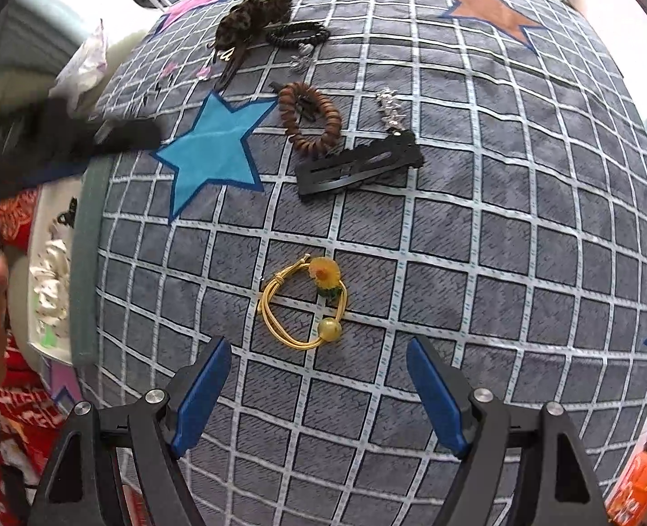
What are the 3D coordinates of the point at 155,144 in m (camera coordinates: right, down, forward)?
(-0.074, -0.053, 0.098)

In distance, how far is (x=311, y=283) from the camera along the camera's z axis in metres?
0.16

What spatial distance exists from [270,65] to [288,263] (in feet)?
0.60

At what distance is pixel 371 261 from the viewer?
0.16 meters

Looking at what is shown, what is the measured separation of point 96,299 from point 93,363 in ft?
0.23

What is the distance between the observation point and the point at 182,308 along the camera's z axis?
7.15 inches

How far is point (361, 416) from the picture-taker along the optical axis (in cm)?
14.5

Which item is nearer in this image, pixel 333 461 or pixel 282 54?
pixel 333 461

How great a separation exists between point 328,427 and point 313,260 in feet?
0.33

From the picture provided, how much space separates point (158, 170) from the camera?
8.24 inches

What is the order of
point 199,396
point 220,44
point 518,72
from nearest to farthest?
1. point 199,396
2. point 518,72
3. point 220,44

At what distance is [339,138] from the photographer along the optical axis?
0.548ft

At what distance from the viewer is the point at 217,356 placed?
0.10 meters

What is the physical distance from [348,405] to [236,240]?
12.7cm

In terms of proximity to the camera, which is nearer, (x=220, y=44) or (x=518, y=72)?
(x=518, y=72)

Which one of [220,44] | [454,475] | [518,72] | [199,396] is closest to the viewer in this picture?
[199,396]

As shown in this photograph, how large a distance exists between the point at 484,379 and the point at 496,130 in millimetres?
163

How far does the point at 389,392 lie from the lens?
0.470 feet

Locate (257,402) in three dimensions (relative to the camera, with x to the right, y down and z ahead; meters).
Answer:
(-0.042, 0.090, 0.159)

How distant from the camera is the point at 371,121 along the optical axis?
17.0cm

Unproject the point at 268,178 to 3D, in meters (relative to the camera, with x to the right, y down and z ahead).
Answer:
(-0.037, -0.057, 0.180)

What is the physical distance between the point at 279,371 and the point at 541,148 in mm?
236

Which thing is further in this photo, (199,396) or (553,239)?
(553,239)
